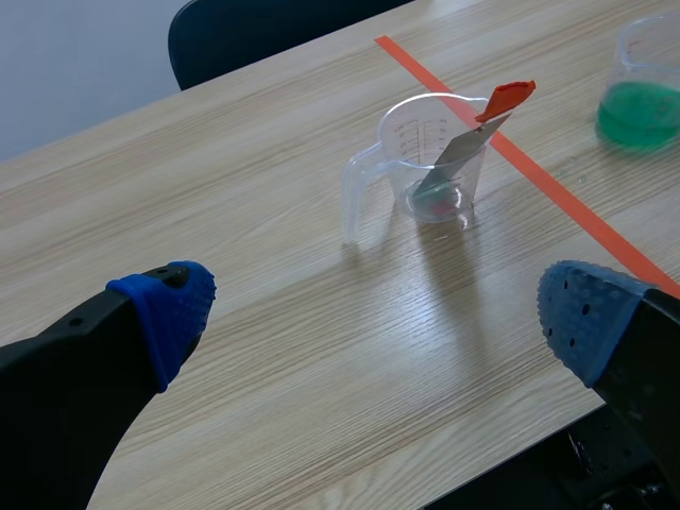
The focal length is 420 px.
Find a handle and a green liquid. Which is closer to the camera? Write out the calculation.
Handle: pixel (367, 165), depth ≈ 34.4 cm
Green liquid: pixel (639, 114), depth ≈ 38.0 cm
Comparison: 34.4 < 38.0
Closer: handle
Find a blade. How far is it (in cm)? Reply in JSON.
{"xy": [463, 146], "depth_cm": 28.7}
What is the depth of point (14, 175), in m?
0.545
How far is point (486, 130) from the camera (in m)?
0.275
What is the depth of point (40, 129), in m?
0.685
